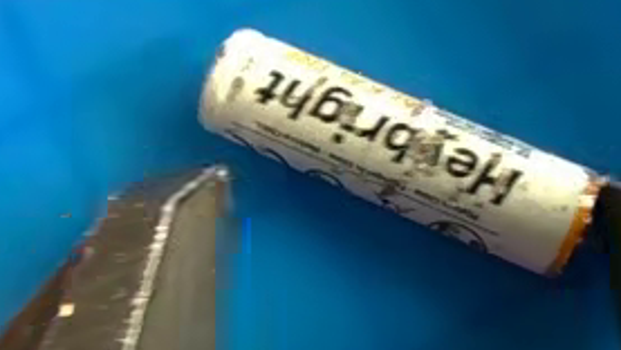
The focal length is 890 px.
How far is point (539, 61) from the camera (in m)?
0.119
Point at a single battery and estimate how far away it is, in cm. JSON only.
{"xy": [400, 167], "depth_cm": 10.4}
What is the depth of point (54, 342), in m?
0.068
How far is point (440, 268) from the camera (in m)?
0.111
